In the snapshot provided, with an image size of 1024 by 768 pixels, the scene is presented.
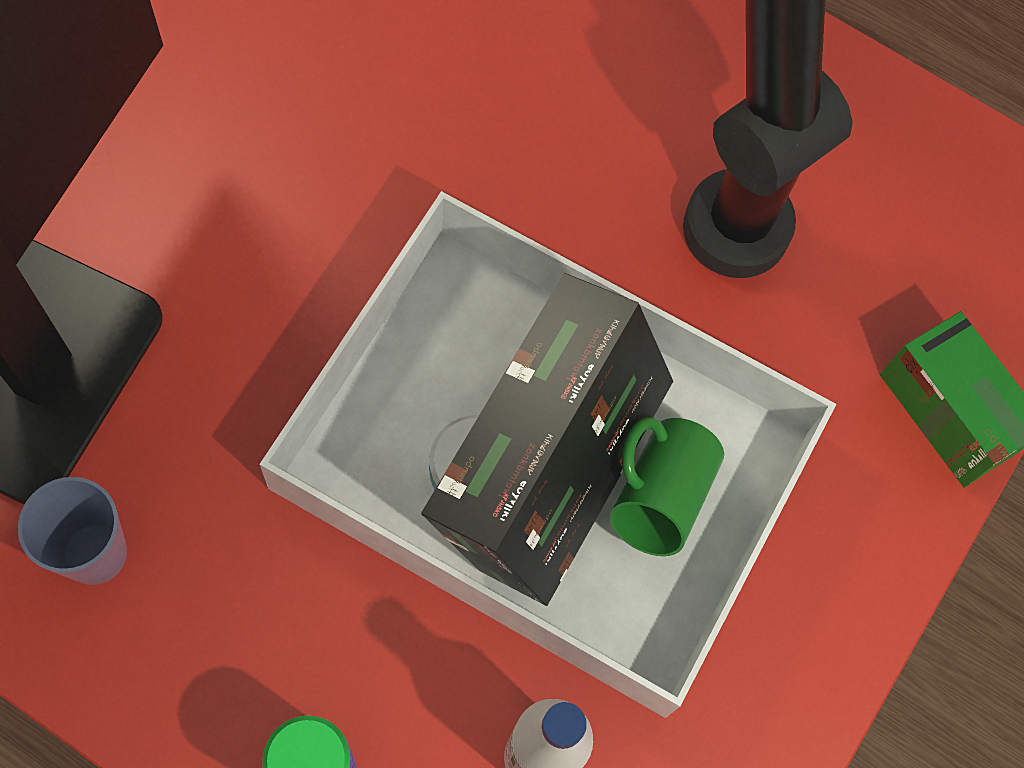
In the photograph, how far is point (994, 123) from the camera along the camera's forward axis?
1.459m

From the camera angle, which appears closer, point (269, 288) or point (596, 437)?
point (596, 437)

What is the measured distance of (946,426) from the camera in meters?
1.293

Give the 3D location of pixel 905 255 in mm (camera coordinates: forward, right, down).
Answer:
(1402, 381, -124)

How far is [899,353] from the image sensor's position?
4.271ft

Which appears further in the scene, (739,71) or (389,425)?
(739,71)

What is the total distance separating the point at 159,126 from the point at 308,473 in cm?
38.3

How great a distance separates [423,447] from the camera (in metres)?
1.304

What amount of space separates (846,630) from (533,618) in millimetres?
291

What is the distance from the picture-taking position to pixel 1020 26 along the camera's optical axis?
246.2 cm

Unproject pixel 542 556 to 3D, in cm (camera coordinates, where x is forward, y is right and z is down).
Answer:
(118.0, 2.5, 14.1)

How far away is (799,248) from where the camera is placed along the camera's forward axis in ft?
4.586

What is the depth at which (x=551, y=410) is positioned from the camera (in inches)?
44.56

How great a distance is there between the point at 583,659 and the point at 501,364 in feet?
0.944

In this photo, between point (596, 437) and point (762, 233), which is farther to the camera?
point (762, 233)

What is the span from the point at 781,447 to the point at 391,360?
0.366 meters

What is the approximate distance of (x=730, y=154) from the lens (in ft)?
4.022
